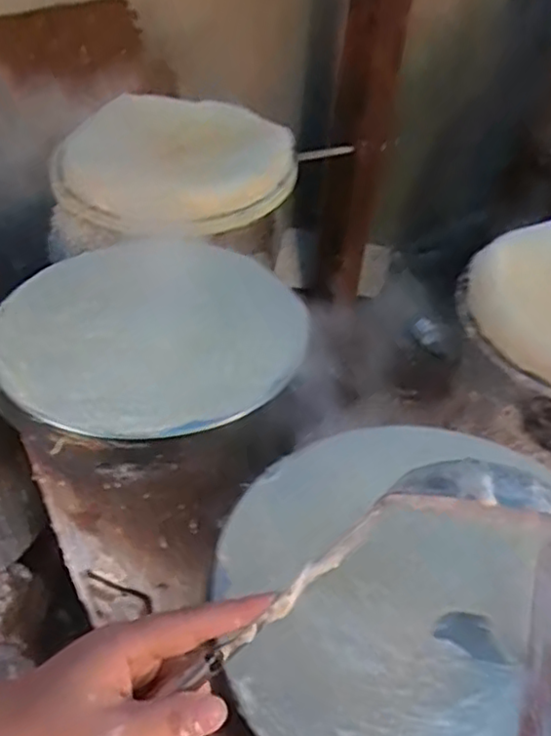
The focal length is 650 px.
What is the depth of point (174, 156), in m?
0.987
